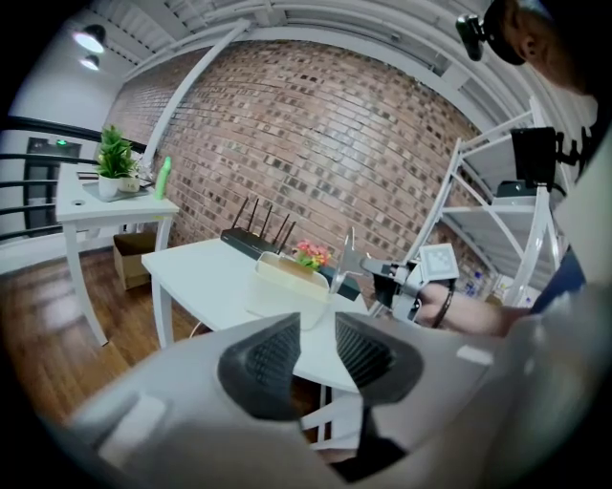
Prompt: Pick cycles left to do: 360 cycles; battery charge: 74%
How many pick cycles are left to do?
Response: 360 cycles

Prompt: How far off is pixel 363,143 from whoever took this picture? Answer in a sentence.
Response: I'd estimate 687 millimeters.

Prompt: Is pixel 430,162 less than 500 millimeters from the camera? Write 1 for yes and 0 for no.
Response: 0

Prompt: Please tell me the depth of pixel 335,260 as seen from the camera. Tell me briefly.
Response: Depth: 813 millimeters.

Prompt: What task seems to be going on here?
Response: Handling items on a white table with hand-held grippers

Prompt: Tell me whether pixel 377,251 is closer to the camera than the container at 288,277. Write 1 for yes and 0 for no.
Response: 0

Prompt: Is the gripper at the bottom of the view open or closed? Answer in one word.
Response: Open

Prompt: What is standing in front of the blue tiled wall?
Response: The wall is brown-red brick, not blue tile; white tables stand there.

